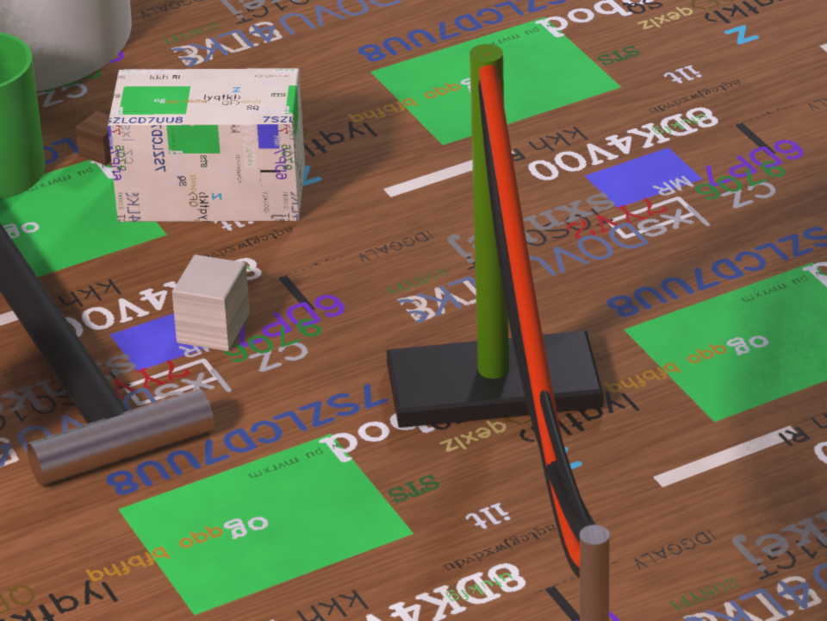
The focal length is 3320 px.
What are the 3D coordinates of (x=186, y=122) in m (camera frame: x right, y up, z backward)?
(-0.147, 0.122, -2.146)

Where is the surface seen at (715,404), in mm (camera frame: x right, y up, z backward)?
(183, -57, -2019)

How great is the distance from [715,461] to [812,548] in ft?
0.31

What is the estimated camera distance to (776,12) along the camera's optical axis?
93.51 inches

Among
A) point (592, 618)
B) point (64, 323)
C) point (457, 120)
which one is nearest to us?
point (592, 618)

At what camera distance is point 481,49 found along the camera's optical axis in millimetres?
1897

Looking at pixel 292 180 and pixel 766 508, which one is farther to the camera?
pixel 292 180

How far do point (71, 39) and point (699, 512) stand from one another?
630 millimetres

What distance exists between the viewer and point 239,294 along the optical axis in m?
2.08

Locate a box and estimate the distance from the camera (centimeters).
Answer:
[207,145], 215.4 centimeters

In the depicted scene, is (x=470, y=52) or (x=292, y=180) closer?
(x=470, y=52)

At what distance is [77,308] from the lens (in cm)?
211.9

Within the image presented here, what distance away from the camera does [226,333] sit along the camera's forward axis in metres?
2.07

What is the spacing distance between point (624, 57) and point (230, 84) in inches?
12.25

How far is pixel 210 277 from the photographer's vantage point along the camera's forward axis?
2071mm

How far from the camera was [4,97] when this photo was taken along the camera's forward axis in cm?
217.6

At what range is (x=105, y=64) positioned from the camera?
2348 mm

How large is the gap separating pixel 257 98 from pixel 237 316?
0.16m
